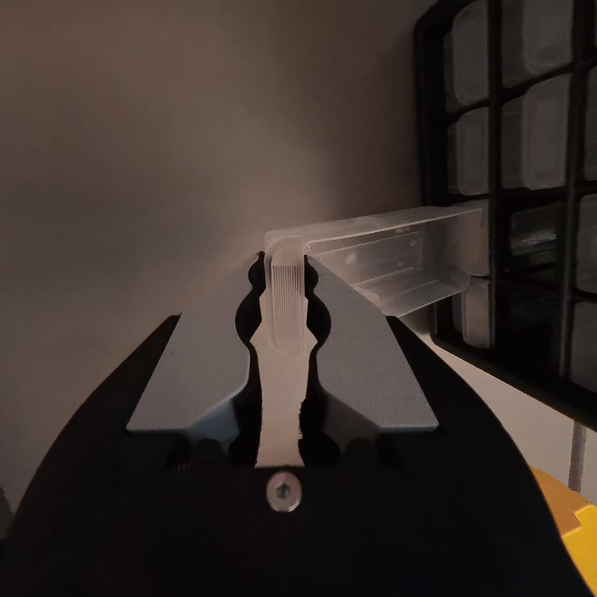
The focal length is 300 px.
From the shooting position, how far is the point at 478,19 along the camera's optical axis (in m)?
0.180

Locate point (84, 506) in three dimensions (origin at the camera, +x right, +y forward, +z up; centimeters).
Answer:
(-3.7, 5.3, -3.5)

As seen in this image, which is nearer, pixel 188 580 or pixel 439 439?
pixel 188 580

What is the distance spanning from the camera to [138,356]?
0.080 meters

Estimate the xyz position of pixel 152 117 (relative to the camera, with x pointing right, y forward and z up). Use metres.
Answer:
(-0.096, 0.189, 0.120)

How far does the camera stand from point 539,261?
0.631ft

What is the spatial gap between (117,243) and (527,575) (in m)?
0.234

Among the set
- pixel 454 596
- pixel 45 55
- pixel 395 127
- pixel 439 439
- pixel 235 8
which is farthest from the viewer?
pixel 395 127

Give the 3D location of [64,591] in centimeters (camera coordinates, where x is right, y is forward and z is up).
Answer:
(-3.1, 4.2, -3.9)

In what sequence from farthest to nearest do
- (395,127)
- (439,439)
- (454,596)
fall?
(395,127)
(439,439)
(454,596)

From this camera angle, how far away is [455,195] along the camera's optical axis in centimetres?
24.1

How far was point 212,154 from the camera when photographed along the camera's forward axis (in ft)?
0.673

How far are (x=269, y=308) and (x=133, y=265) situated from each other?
119 mm

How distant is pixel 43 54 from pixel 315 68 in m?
0.171

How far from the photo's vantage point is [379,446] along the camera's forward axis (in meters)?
0.066

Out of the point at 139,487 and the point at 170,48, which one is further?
the point at 170,48

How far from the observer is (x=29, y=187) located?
17.9 cm

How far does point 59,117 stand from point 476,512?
261 millimetres

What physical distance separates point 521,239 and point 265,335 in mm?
194

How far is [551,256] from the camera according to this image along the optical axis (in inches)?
7.24

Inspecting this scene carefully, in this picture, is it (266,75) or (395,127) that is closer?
(266,75)

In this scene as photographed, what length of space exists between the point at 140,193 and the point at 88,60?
0.081 m

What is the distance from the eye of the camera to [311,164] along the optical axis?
227mm
